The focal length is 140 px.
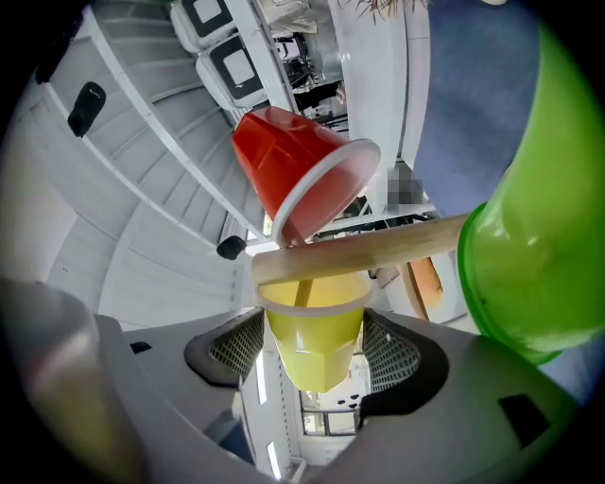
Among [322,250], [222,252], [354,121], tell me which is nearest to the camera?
[322,250]

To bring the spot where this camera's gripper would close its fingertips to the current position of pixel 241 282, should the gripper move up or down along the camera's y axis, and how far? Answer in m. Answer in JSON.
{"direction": "down", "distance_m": 0.693}

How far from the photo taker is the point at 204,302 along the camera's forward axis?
67.71 inches

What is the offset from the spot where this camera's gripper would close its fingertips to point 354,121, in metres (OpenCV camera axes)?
(0.287, -0.816, 0.623)

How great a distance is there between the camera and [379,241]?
2.66 inches

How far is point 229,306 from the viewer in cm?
216.4

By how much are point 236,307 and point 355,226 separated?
2.299m

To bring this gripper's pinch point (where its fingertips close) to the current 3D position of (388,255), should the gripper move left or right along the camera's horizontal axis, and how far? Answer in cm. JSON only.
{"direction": "right", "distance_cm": 4.5}

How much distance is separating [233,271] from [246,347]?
2.856 meters

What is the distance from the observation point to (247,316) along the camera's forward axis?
7.4cm

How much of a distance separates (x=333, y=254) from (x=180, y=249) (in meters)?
2.267

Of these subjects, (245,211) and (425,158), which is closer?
(425,158)

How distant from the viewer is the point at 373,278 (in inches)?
127.63

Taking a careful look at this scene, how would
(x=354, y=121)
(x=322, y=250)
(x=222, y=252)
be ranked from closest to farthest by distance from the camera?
1. (x=322, y=250)
2. (x=354, y=121)
3. (x=222, y=252)

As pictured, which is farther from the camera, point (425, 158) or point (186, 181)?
point (186, 181)

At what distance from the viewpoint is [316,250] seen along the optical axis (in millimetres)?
73

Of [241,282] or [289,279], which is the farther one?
[241,282]

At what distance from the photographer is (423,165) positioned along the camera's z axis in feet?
0.995

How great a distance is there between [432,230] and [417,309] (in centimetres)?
56.3

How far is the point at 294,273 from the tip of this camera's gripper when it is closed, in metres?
0.043

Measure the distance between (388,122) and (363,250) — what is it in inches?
24.86

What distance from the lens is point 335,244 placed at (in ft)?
0.240

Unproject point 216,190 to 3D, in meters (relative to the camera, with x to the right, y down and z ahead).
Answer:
(-0.428, -0.234, 0.569)

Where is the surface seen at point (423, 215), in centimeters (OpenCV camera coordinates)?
(107.3, -24.8, 112.7)

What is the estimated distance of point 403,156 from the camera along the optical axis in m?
1.004

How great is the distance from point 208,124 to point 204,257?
6.415 ft

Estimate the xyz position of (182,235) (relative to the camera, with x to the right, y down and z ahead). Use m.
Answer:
(-1.752, -0.075, 1.587)
